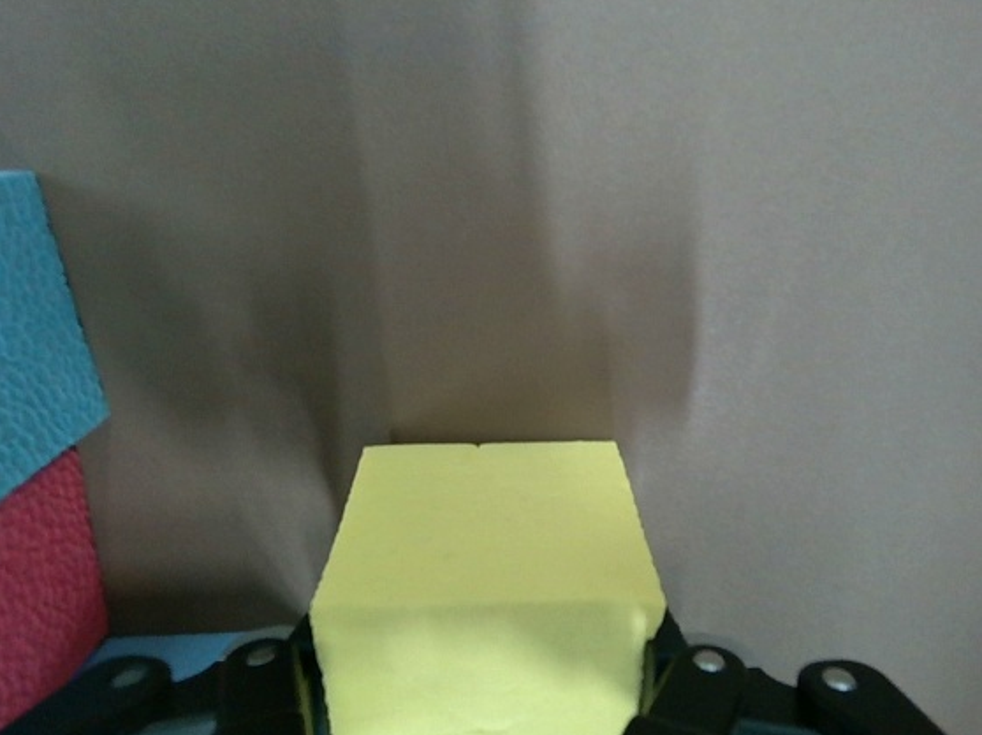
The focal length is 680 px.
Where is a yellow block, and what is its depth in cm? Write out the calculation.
Position in the image: (488, 607)
Endpoints: (312, 609), (664, 609)
Span in the image = 664 - 312 = 352 px
Physical span ≈ 5.8 cm
Distance = focal length * physical span / span in the image = 680 * 5.8 / 352 = 11.2 cm
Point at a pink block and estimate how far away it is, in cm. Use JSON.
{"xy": [37, 612], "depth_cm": 16.0}
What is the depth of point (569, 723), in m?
0.119
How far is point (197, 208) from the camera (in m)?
0.149
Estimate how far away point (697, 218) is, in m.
0.152
